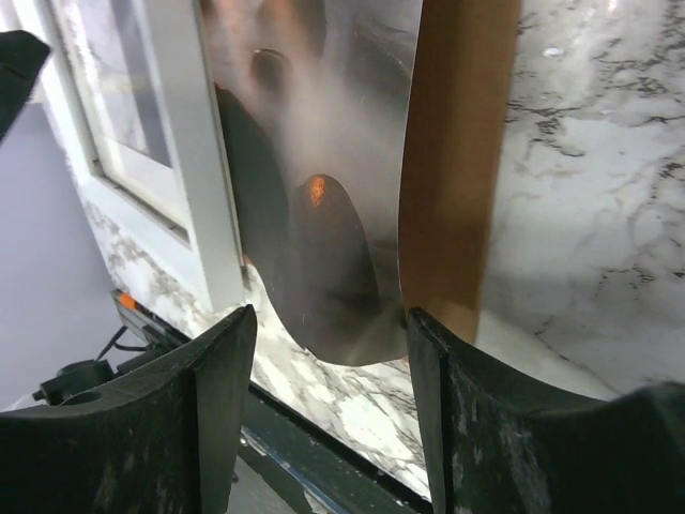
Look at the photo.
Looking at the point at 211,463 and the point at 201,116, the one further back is the point at 201,116.
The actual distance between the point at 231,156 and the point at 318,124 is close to 87 mm.
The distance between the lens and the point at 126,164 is 405 mm.
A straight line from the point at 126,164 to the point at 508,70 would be 392 mm long.
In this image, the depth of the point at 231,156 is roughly 240 mm.
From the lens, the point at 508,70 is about 112 mm away.
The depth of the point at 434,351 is 100 mm.
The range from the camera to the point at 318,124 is 171 mm.
